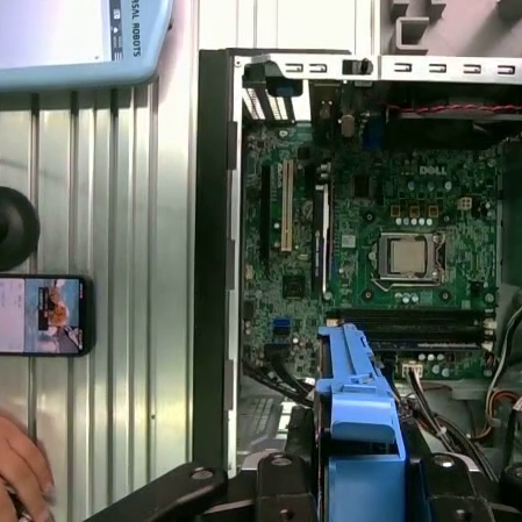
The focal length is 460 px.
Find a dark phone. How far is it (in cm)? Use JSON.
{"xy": [6, 313], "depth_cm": 44.3}
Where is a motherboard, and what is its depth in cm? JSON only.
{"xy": [373, 237], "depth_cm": 44.2}
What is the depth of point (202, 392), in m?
0.285
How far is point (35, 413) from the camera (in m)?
0.461
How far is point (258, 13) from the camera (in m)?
0.459
